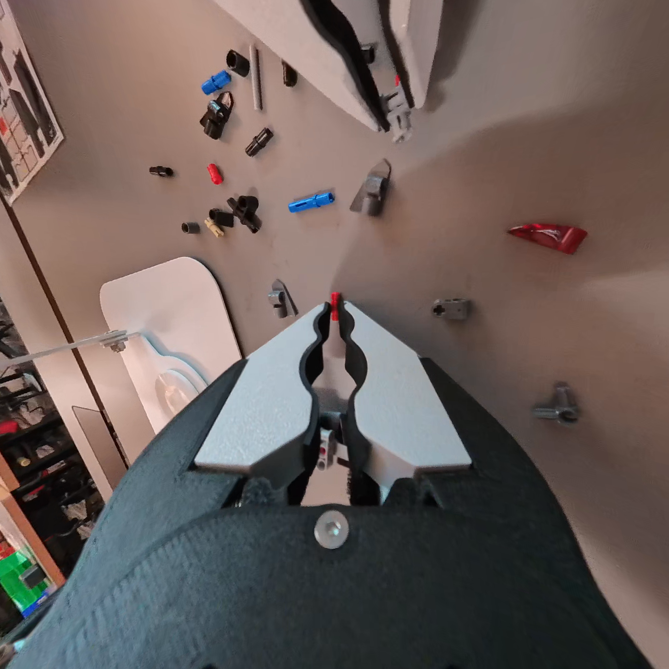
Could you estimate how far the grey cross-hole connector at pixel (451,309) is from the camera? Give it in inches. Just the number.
4.8
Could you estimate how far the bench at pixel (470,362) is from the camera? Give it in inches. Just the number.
5.2
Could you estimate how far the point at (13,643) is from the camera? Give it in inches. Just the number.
8.4
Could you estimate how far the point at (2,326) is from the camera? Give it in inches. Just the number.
107.2
